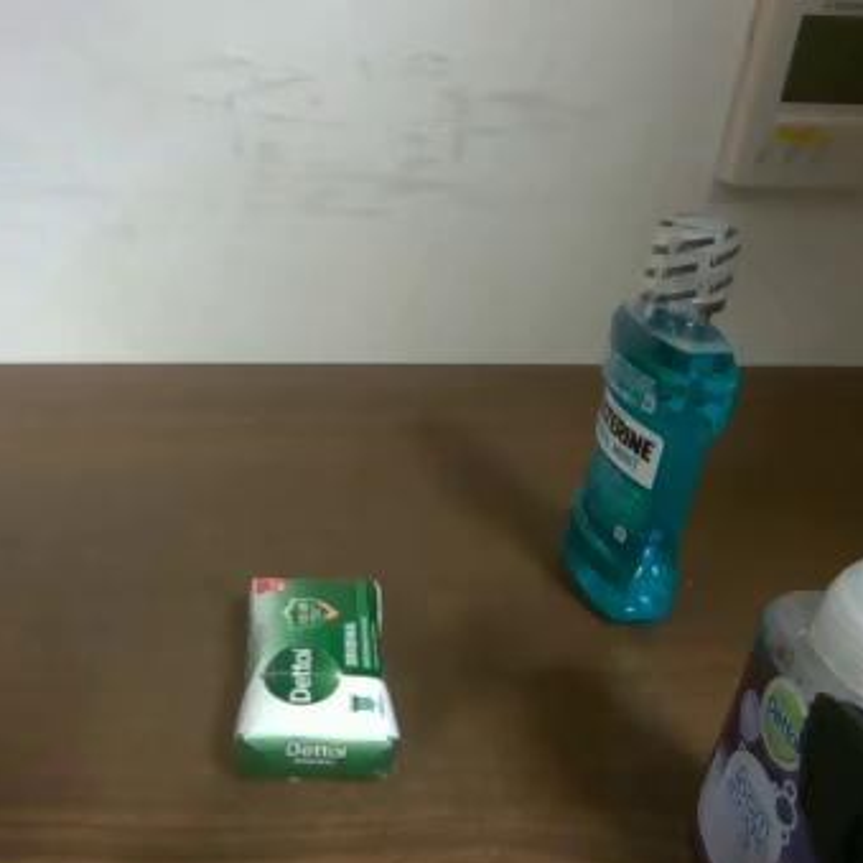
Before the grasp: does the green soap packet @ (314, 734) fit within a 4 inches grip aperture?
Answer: yes
